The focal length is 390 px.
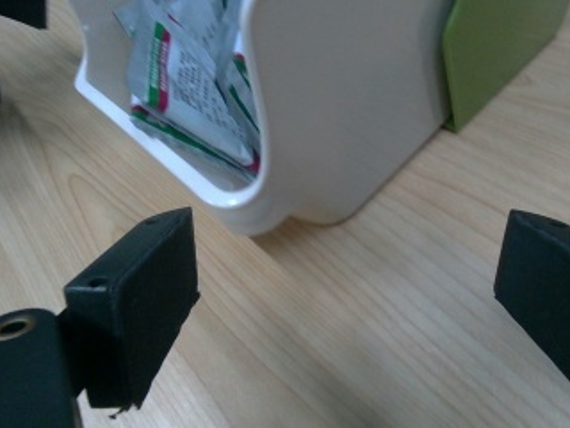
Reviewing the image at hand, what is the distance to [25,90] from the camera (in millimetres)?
304

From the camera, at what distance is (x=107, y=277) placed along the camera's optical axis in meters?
0.065

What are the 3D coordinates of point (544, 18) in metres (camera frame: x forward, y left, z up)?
(0.202, -0.142, 0.107)

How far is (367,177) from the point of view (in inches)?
6.58

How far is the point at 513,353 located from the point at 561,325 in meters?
0.068

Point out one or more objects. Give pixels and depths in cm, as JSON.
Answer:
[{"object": "green lid", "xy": [501, 45], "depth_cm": 17.8}, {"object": "box wall", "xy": [341, 107], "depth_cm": 12.6}]

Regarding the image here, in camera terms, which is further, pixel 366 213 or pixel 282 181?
pixel 366 213

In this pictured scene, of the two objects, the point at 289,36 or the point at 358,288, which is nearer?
the point at 289,36

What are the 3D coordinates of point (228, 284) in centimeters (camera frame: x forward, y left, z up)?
(16.8, 2.4, -3.0)

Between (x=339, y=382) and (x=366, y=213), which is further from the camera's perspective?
(x=366, y=213)

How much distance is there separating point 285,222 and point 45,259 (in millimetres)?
120

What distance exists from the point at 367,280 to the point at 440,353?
39 mm

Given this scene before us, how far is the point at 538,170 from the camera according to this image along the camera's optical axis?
17.6 cm

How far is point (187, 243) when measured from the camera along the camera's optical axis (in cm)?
8.9

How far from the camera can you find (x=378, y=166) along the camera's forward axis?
168 millimetres

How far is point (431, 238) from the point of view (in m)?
0.164

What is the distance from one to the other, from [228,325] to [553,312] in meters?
0.114

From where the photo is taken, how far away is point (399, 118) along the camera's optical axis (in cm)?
15.9
